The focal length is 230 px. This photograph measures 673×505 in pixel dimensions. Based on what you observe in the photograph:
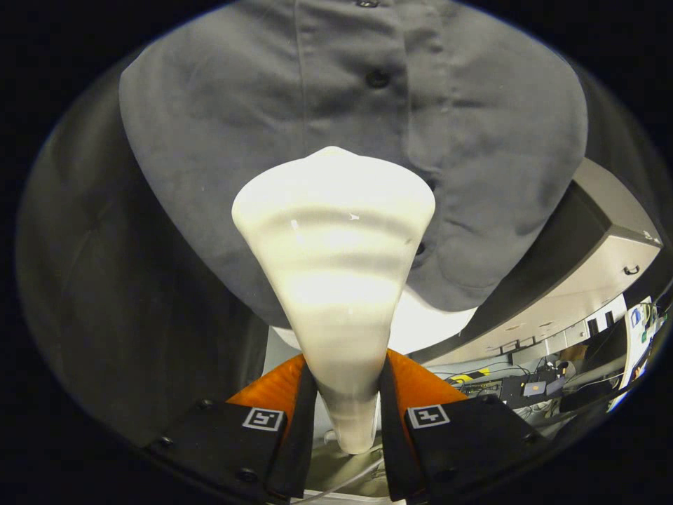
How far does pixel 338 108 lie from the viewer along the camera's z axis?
0.435ft

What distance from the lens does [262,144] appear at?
0.15m

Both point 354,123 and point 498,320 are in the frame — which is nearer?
point 354,123

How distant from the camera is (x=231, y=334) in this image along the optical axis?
99.4cm

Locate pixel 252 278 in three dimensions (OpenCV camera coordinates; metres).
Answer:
(-0.093, 0.032, 0.236)

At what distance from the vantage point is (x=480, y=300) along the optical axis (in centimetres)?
27.2

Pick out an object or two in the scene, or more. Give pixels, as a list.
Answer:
- cluttered desk (517, 388)

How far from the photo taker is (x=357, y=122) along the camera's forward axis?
141 millimetres

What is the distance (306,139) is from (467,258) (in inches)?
8.81

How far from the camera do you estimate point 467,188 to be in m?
0.18

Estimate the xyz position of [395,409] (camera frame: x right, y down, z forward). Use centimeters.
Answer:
(2.4, 7.6, 7.0)

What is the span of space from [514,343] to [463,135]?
2.529 ft

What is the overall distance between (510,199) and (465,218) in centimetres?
6.0

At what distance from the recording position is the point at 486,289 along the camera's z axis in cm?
26.1

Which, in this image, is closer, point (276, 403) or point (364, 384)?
point (276, 403)

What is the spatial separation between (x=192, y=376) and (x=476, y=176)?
1.02 metres

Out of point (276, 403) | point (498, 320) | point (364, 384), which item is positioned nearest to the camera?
point (276, 403)

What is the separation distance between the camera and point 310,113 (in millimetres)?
136
